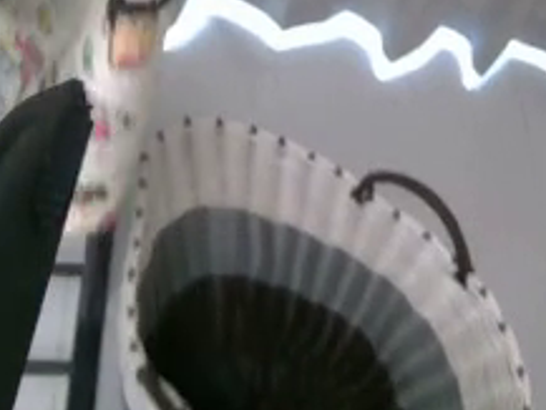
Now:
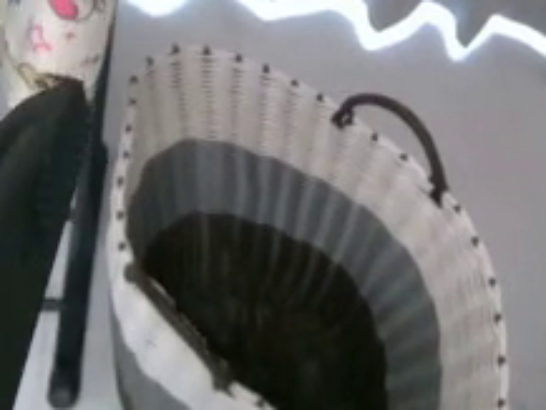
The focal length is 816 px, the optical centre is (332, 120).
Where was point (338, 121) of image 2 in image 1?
[357, 196]
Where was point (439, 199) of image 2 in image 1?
[463, 281]
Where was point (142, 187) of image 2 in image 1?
[153, 256]
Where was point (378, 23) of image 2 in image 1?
[393, 53]
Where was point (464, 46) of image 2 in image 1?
[480, 74]
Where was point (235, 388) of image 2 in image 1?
out of view
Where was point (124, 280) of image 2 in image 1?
[135, 382]
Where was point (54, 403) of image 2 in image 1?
out of view
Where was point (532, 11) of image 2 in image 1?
out of view
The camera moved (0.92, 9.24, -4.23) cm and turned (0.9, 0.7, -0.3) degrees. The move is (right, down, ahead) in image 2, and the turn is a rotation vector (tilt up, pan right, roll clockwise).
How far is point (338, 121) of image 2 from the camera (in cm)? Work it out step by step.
In image 1: (357, 196)
Lens distortion: small
Without the rotation = (357, 196) rotated by (-0.9, -0.7, 0.3) degrees = (347, 209)
Disparity in y = 209 − 121 = 88 px
Pixels from centre = 209 − 120 = 89 px
Depth = (focal length × move down − pixels from centre × move ahead) ÷ disparity = (816 × 9.24 − 89 × (-4.23)) ÷ 88 = (7539.84 − (-376.47)) ÷ 88 = 7916.31 ÷ 88 = 90.0 cm
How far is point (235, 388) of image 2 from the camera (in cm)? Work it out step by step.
In image 1: out of view, so can't triangulate
Depth ≈ 70.4 cm
